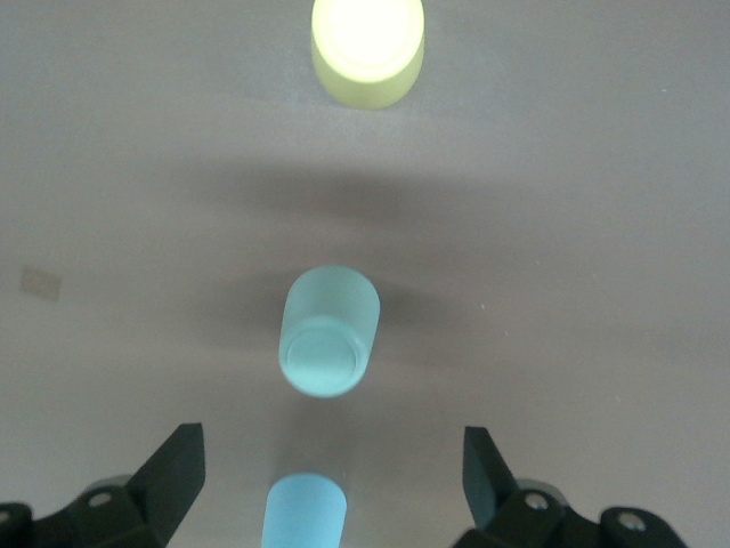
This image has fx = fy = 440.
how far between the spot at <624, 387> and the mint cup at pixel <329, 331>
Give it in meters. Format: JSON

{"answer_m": 0.277}

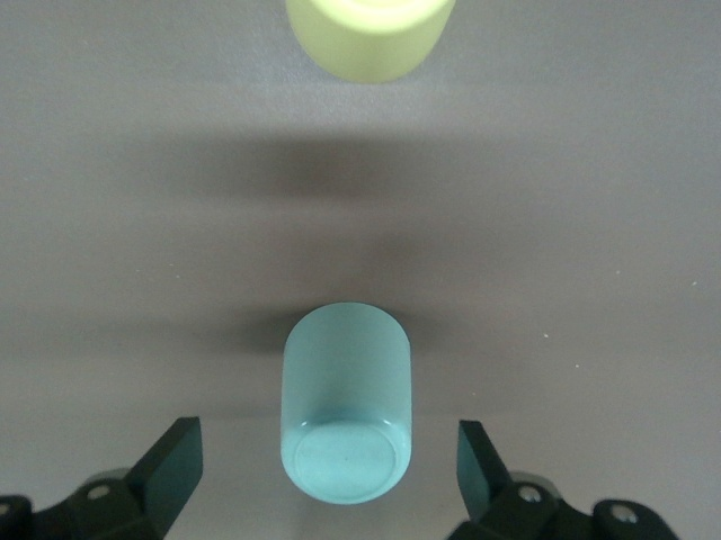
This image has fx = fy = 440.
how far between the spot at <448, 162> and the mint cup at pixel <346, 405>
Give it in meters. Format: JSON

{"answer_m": 0.132}

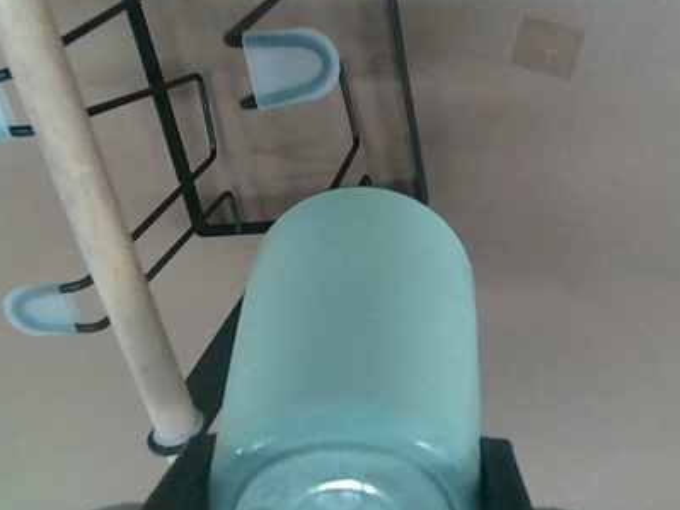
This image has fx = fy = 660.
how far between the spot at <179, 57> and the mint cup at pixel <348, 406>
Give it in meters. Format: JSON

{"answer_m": 0.265}

